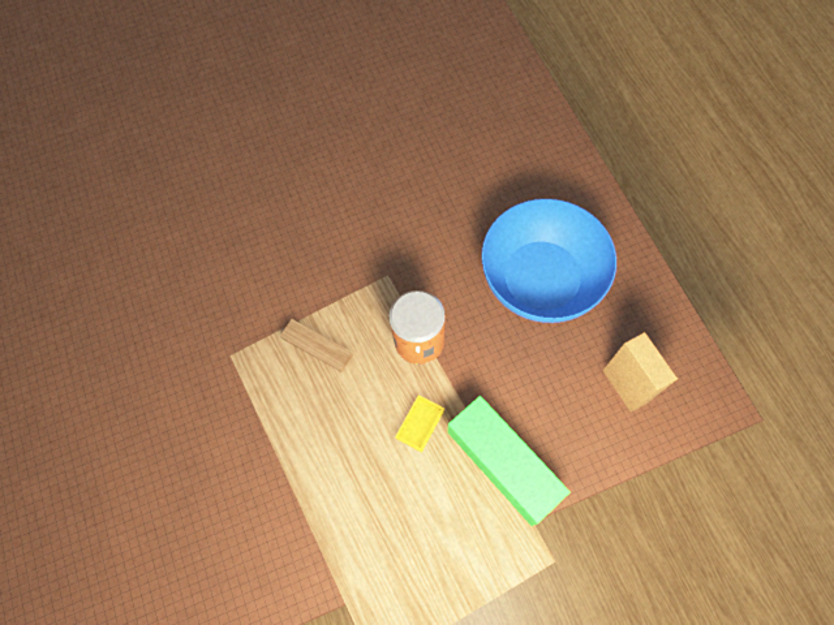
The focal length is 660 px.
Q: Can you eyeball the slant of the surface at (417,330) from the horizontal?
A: about 0 degrees
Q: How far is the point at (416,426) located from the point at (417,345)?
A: about 12.6 centimetres
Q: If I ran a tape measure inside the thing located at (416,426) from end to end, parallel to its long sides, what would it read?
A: about 6.1 centimetres
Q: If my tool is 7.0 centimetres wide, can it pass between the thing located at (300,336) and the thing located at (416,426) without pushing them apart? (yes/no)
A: yes
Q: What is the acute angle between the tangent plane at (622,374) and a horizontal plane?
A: about 90 degrees
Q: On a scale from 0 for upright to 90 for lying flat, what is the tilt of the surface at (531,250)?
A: about 89 degrees
